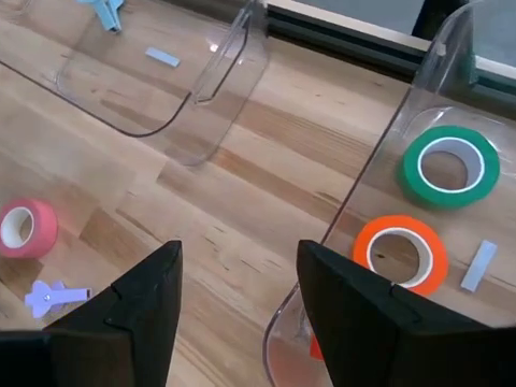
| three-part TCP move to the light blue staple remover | left 12.1 centimeters, up 9.6 centimeters, forward 33.1 centimeters |
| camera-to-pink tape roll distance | 35.2 centimeters |
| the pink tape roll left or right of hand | left |
